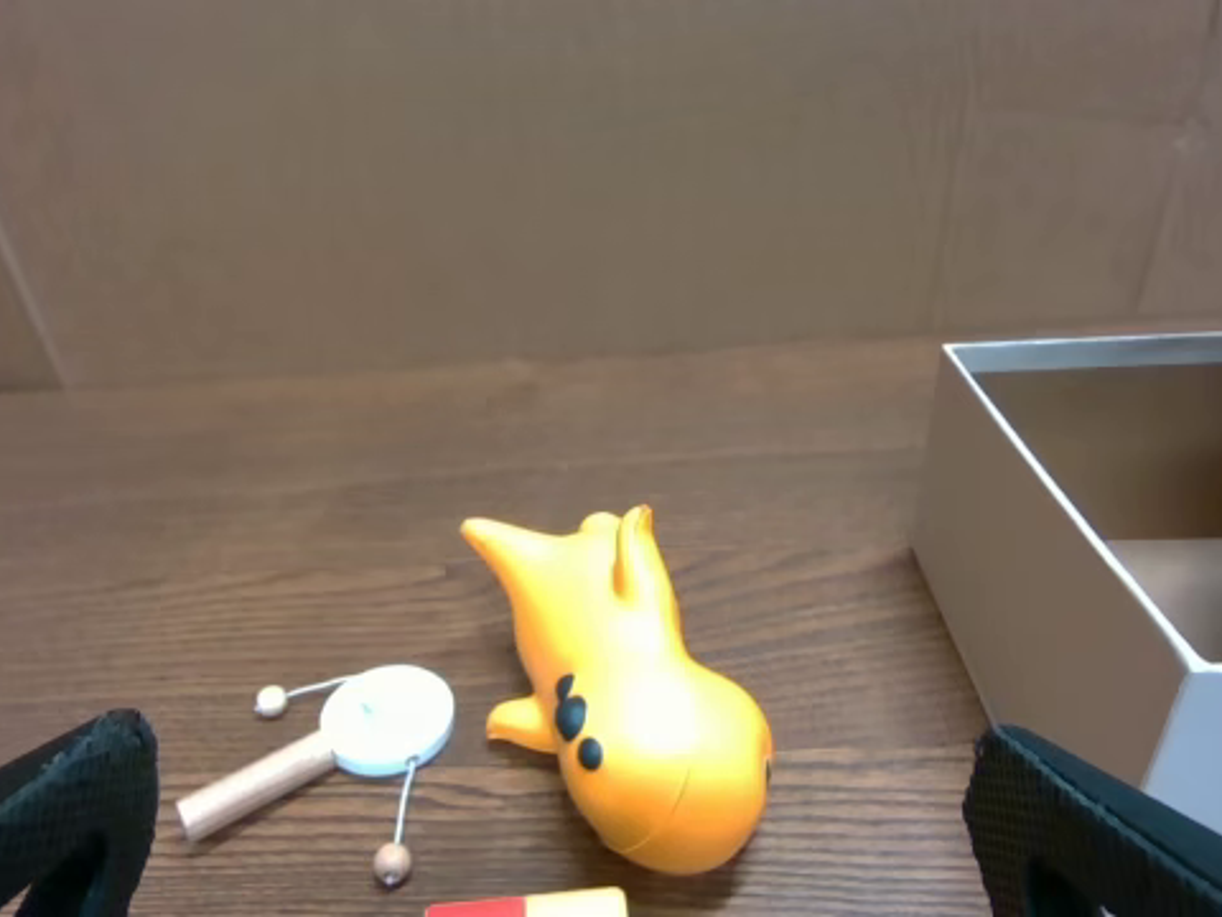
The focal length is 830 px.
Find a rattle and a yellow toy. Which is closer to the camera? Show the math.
Rattle: pixel (390, 709), depth ~ 31.3 cm
Yellow toy: pixel (650, 724), depth ~ 23.6 cm
Depths: 23.6 < 31.3
Closer: yellow toy
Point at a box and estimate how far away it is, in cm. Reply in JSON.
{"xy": [1123, 447], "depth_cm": 34.8}
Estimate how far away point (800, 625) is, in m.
0.35
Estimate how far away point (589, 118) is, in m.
0.53
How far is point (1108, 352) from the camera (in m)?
0.33
